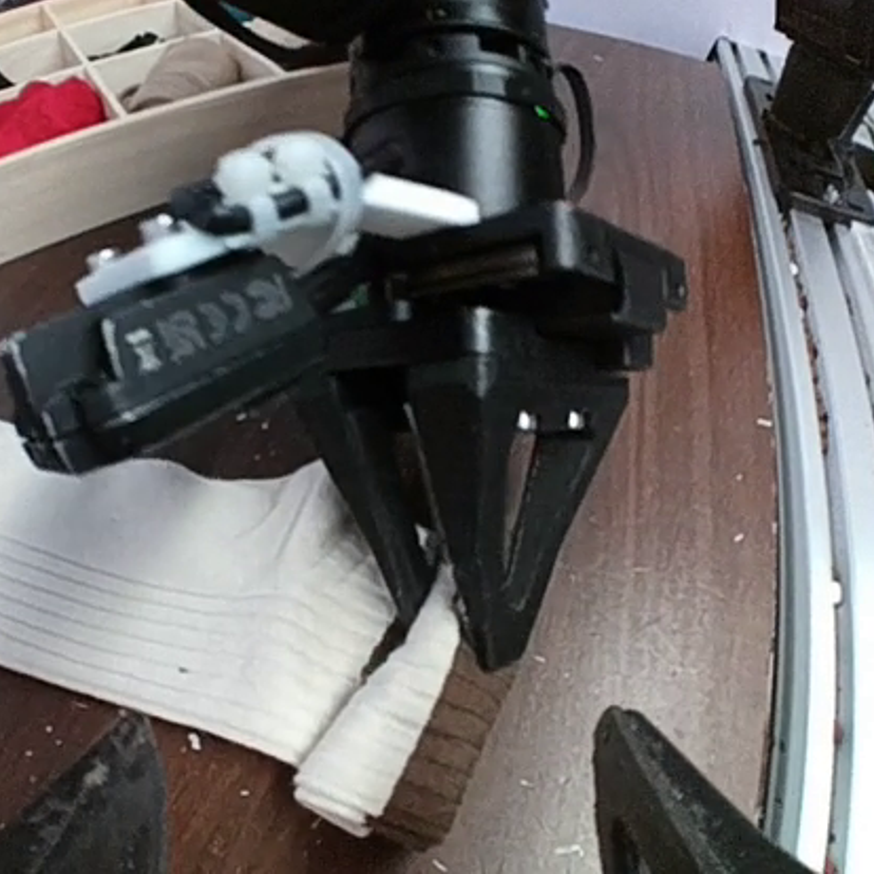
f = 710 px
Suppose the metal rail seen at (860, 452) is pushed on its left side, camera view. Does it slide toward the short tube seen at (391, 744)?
no
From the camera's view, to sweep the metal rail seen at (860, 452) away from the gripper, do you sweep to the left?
no
